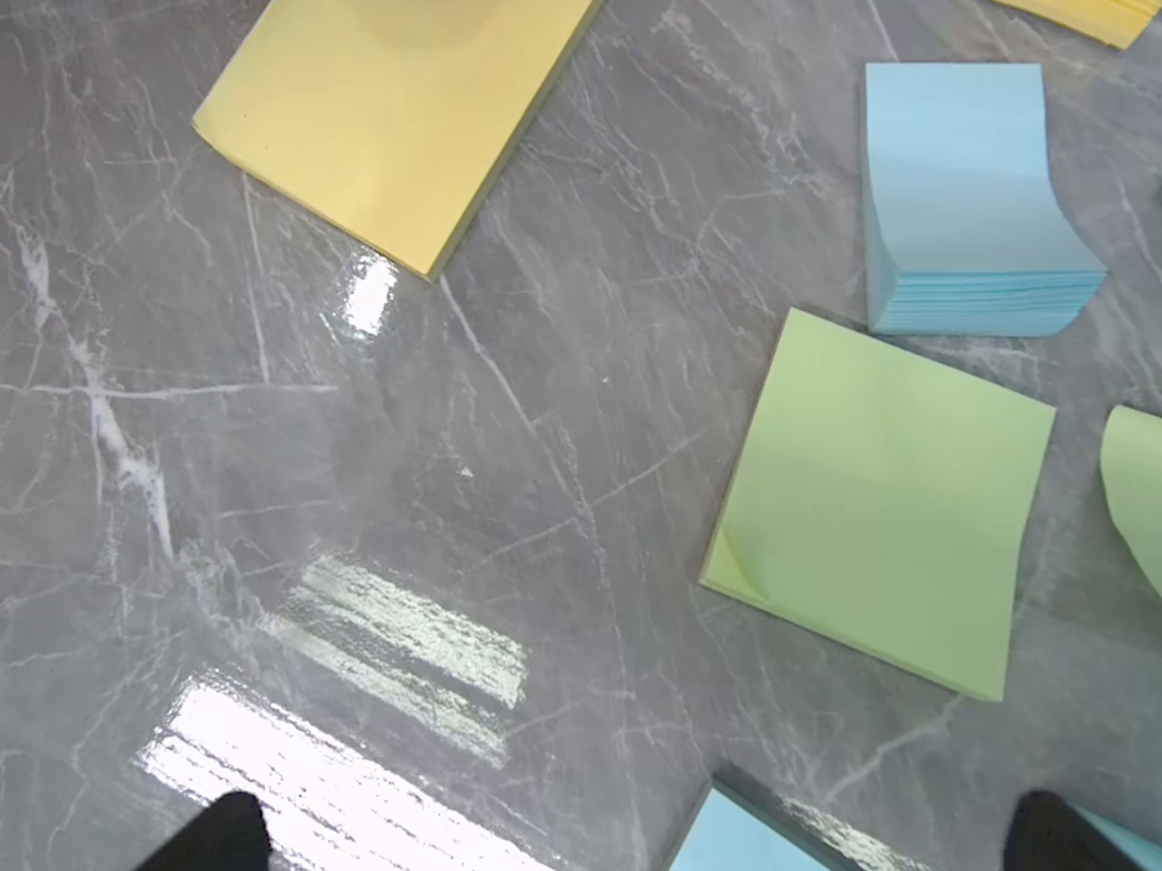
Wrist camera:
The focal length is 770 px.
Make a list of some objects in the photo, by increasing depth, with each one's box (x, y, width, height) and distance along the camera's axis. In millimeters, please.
1. green sticky note: [701, 310, 353, 391]; 204 mm
2. blue sticky note: [864, 64, 242, 272]; 208 mm

